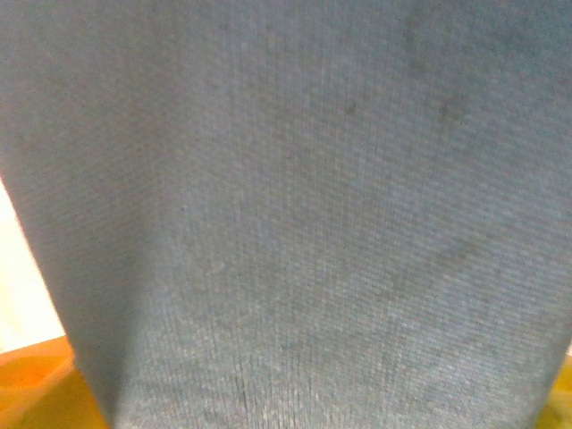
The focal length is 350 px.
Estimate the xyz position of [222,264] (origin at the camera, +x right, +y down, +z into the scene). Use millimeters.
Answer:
(-11, 9, 61)

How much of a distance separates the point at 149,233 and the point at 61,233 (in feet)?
0.047

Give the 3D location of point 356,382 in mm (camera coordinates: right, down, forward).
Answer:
(13, 30, 62)

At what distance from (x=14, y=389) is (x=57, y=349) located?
14 millimetres

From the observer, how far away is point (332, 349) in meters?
0.062

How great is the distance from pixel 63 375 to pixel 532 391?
0.083m

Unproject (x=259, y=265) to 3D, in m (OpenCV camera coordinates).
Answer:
(-0.004, 0.009, 0.060)

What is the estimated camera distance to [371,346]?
6.1 cm

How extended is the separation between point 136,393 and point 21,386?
21 mm

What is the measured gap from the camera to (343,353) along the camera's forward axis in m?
0.062

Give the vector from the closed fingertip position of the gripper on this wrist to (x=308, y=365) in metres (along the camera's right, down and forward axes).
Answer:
(0.003, -0.007, -0.032)

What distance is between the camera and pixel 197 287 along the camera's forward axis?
0.200 ft

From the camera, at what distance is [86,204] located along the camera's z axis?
5.7cm

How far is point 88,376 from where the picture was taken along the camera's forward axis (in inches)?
2.70

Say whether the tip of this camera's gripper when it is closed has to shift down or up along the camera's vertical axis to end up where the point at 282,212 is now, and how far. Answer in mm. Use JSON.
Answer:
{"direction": "up", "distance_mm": 34}

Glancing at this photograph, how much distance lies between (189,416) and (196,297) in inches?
0.90

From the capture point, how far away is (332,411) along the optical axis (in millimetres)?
62

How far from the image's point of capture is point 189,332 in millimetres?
62

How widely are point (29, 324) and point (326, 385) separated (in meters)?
0.325

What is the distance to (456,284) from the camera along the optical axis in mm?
58

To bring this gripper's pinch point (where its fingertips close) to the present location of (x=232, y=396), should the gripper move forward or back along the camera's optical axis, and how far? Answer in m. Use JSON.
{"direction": "back", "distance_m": 0.031}

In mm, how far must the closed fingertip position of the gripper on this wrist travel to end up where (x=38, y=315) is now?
279
